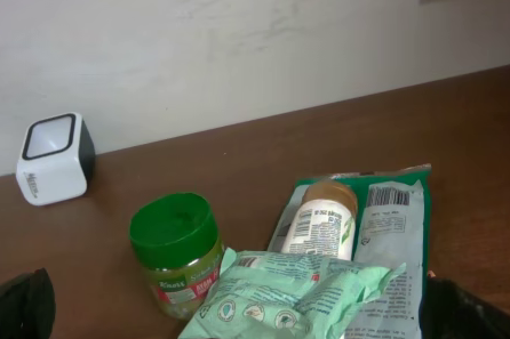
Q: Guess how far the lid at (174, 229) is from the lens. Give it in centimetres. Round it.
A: 27 centimetres.
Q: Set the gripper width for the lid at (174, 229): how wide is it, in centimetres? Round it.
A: 6 centimetres.
